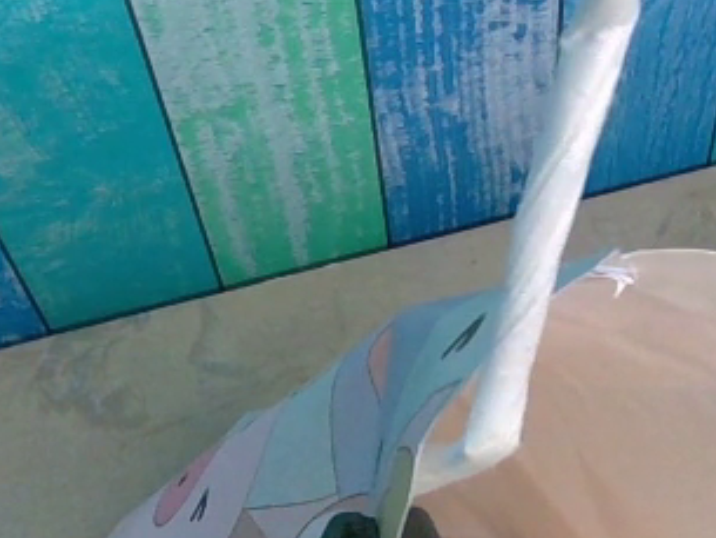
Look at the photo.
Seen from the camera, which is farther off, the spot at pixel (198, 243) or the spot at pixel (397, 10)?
spot at pixel (198, 243)
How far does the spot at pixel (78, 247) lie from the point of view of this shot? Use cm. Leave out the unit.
46.2
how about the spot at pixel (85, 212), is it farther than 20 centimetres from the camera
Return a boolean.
True
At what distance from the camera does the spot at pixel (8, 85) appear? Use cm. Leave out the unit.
39.0
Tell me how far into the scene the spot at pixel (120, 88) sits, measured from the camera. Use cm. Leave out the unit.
40.4
